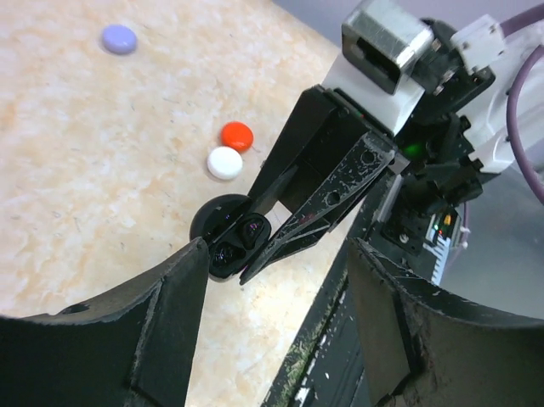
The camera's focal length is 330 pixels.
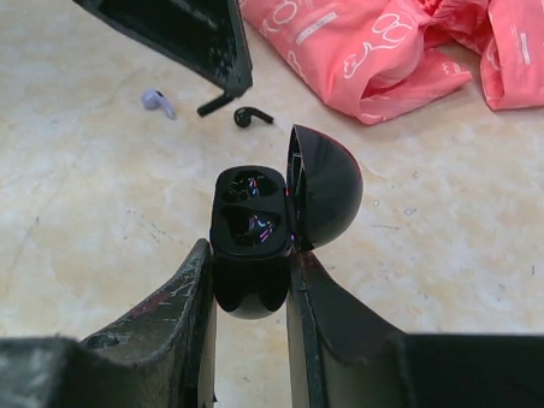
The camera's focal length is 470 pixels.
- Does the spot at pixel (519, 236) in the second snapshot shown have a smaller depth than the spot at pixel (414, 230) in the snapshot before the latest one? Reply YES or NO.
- YES.
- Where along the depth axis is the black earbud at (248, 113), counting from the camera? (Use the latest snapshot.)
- ~379 millimetres.
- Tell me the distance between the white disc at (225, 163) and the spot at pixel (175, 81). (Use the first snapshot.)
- ~175 millimetres.
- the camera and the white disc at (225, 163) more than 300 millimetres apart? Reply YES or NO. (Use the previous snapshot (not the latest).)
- YES.
